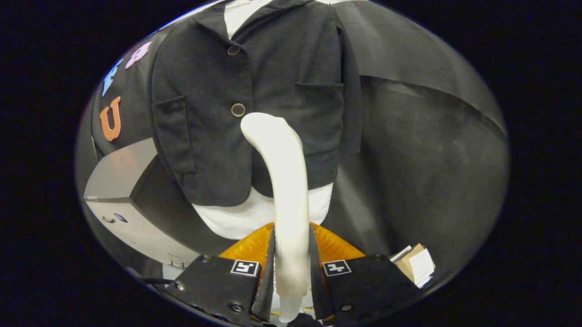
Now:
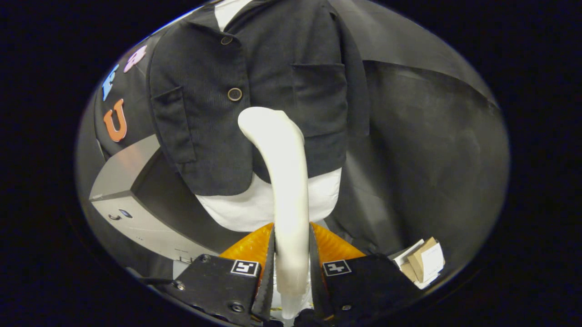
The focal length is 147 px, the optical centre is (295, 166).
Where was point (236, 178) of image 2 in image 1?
[235, 190]
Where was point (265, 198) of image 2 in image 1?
[261, 210]
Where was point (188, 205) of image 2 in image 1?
[183, 212]
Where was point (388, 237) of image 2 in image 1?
[375, 244]
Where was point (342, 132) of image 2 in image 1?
[336, 151]
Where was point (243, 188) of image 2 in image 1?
[241, 200]
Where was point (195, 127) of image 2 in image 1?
[196, 139]
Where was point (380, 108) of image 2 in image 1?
[371, 122]
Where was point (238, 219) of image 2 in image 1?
[233, 228]
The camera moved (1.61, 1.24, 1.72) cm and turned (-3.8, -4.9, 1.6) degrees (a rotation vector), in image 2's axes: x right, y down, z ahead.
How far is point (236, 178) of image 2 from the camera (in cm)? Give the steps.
Same point in image 1: (235, 190)
Lens distortion: too large to triangulate
Depth by eye ≈ 24.2 cm
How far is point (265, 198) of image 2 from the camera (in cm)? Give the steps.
Same point in image 1: (261, 210)
Lens distortion: too large to triangulate
Depth by eye ≈ 28.8 cm
